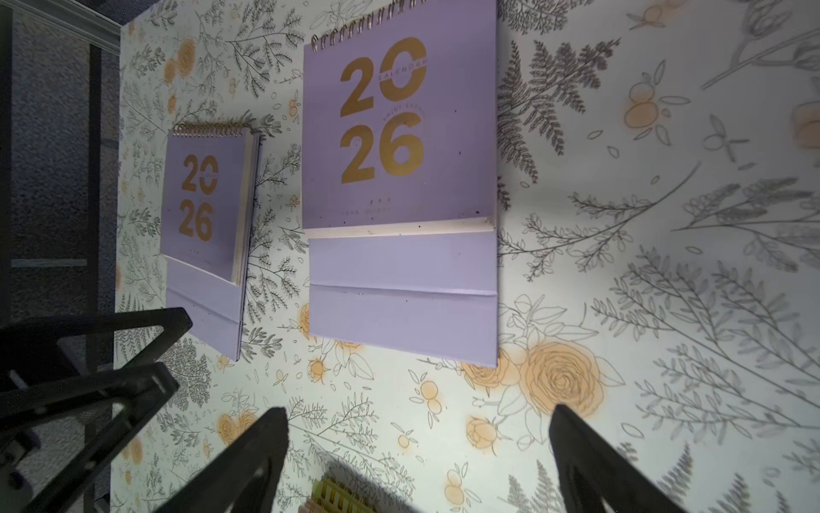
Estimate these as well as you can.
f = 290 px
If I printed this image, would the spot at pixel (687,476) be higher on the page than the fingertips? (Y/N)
N.

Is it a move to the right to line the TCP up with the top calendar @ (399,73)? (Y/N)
N.

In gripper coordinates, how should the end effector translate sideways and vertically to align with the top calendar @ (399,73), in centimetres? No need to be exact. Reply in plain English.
To line the gripper up with the top calendar @ (399,73) in its own frame, it should move 1 centimetre left and 11 centimetres up.

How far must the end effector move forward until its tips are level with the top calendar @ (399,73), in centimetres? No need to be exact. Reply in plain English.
The along-axis distance from the fingertips to the top calendar @ (399,73) works out to 17 centimetres.

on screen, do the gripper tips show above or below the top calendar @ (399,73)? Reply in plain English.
The gripper tips appear below the top calendar @ (399,73) in the picture.

